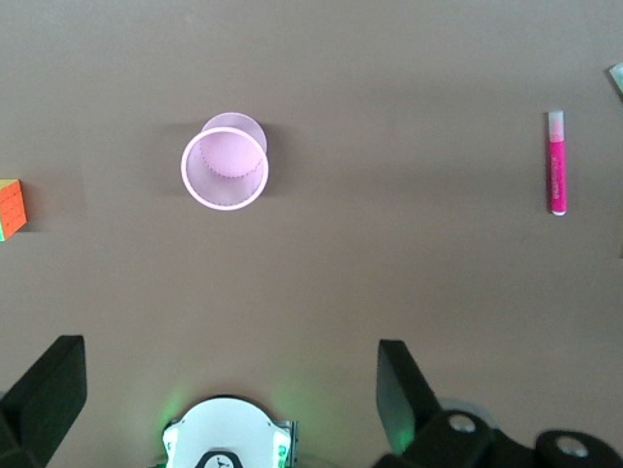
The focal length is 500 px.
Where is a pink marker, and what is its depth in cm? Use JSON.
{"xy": [556, 116], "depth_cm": 58.1}
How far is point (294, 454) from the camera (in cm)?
74.7
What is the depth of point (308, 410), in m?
0.722
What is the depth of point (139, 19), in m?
0.565
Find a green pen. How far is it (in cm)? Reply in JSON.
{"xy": [619, 71], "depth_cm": 56.1}
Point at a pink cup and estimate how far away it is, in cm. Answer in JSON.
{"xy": [226, 169], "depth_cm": 60.5}
